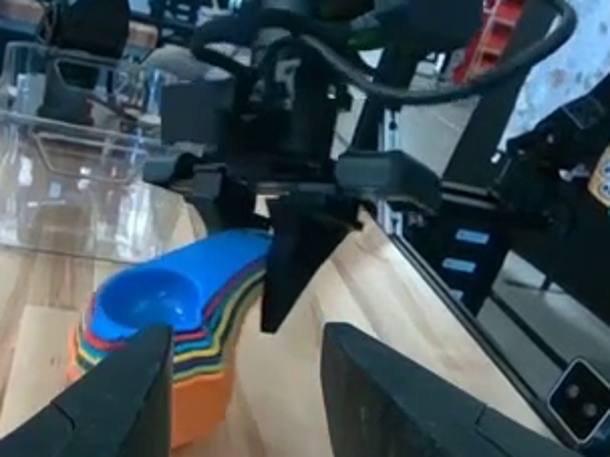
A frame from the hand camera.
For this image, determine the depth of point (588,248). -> 325 centimetres.
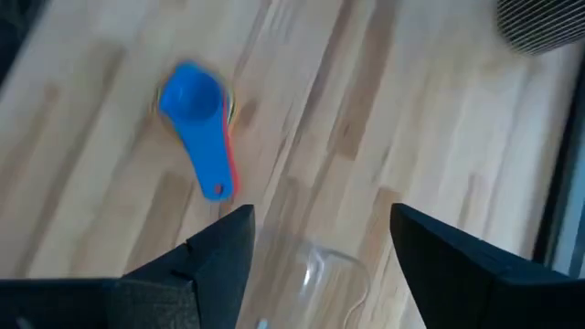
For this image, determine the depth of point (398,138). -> 41 centimetres.
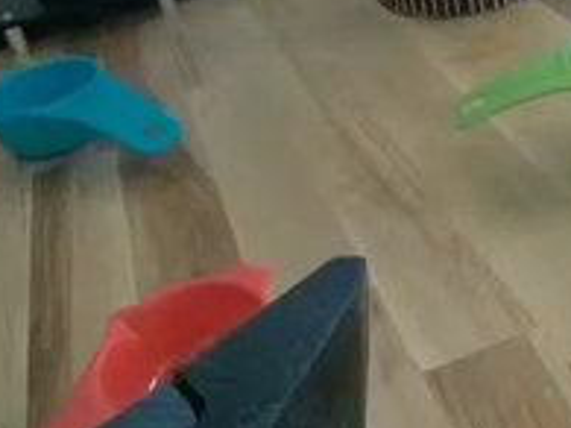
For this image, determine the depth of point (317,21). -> 63 centimetres.
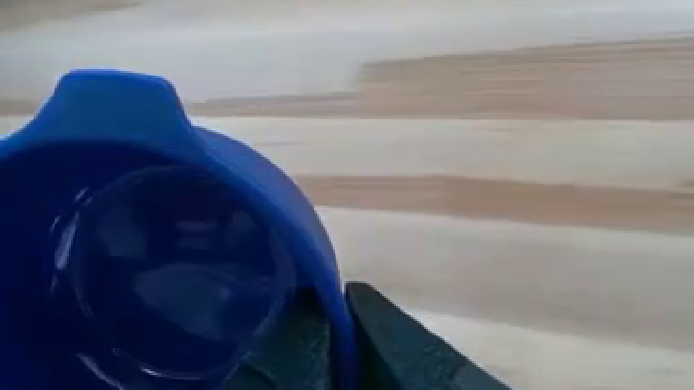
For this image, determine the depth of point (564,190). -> 27 centimetres.
